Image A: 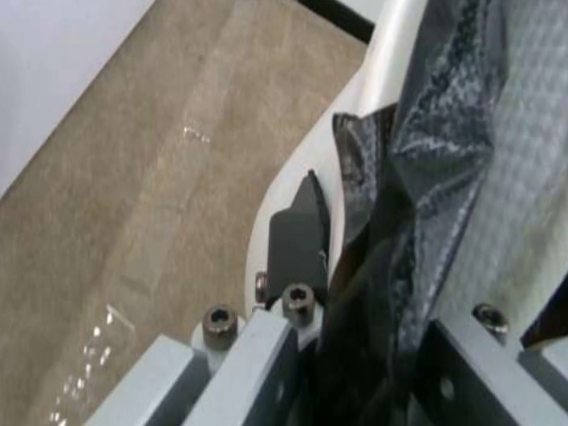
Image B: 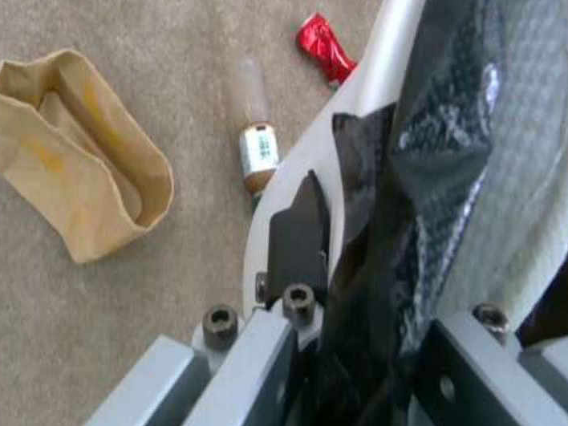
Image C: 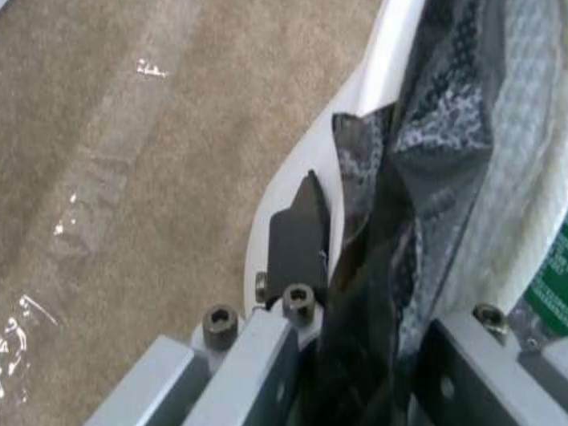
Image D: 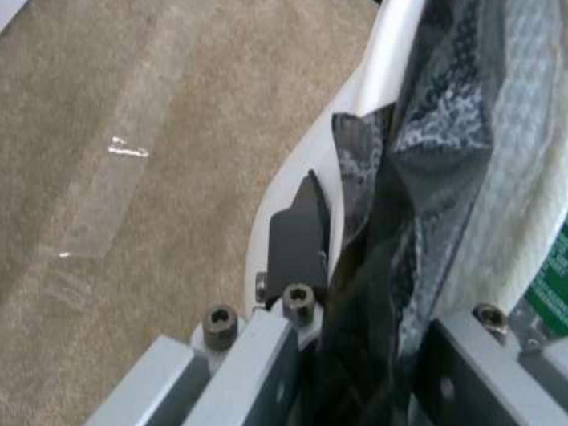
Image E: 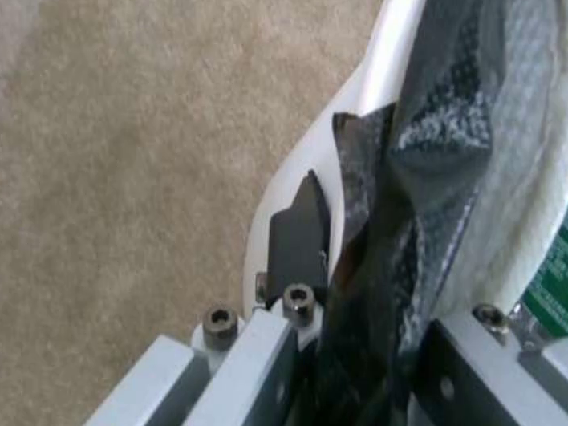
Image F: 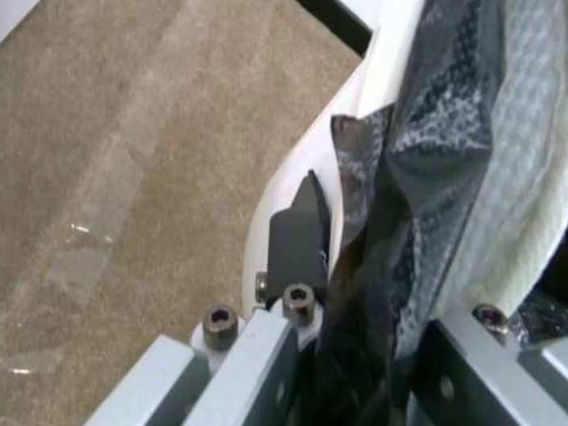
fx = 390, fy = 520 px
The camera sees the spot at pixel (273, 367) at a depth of 0.080 metres.
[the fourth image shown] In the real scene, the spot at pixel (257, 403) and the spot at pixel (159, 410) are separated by 0.017 metres, point to point.
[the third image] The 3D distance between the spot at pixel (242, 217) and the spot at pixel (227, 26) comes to 0.255 metres.
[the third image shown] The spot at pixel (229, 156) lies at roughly 0.578 metres from the camera.
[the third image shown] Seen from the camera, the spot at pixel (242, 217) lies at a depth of 0.558 metres.
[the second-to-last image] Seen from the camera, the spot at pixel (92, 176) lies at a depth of 0.411 metres.
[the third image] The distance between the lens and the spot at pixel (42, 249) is 0.444 metres.
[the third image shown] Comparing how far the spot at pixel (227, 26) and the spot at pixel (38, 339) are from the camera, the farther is the spot at pixel (227, 26).
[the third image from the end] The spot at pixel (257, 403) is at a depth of 0.072 metres.
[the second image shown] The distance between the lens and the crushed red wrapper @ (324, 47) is 0.655 metres.
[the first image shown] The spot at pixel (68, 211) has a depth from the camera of 0.542 metres.
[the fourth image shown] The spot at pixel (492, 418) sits 0.070 metres from the camera.
